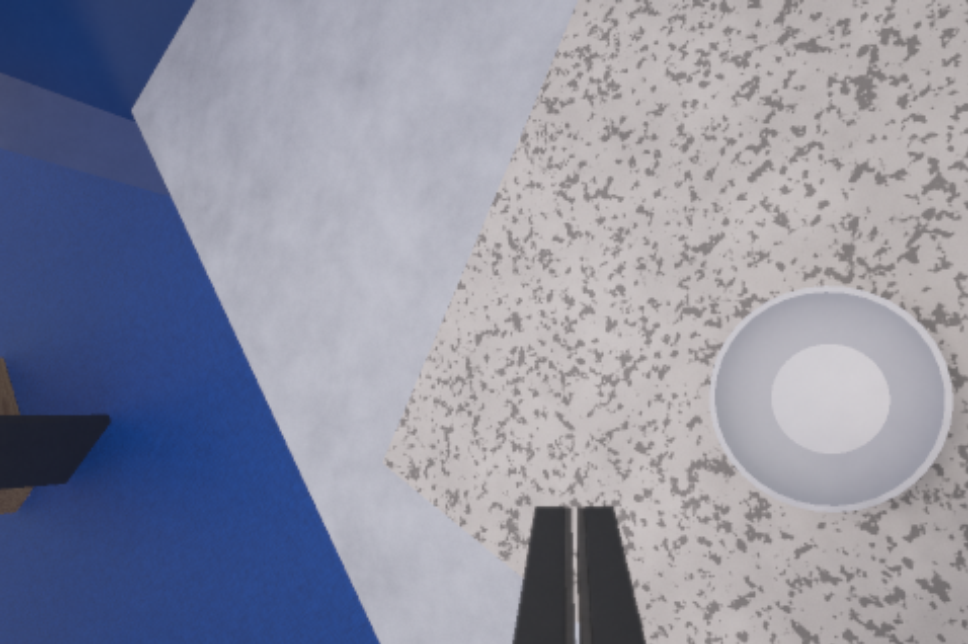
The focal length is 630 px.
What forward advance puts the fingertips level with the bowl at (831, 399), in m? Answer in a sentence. The approach depth from the fingertips to the bowl at (831, 399) is about 0.215 m.
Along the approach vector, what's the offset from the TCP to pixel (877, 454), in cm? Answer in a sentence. The approach depth from the fingertips to pixel (877, 454) is about 18.9 cm.
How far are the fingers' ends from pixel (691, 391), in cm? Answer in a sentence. The gap between the jaw tips and pixel (691, 391) is about 27.8 cm.
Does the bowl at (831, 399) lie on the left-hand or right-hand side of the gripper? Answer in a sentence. To grasp the bowl at (831, 399), the jaws have to slide right.
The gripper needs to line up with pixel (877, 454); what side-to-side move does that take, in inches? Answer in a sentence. Seen from the wrist camera, pixel (877, 454) is offset from the fingertips by 6.2 in to the right.
